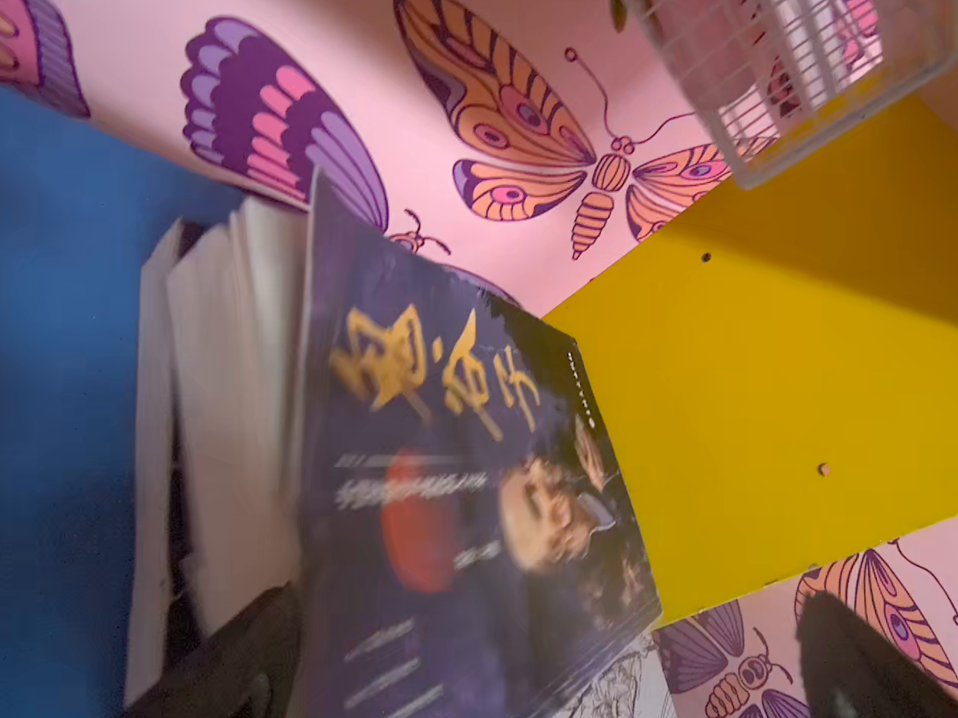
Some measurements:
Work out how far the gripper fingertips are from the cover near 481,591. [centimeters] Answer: Approximately 7.7 cm.
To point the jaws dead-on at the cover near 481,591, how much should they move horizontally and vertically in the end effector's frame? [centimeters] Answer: 1.9 cm to the left and 5.6 cm down.
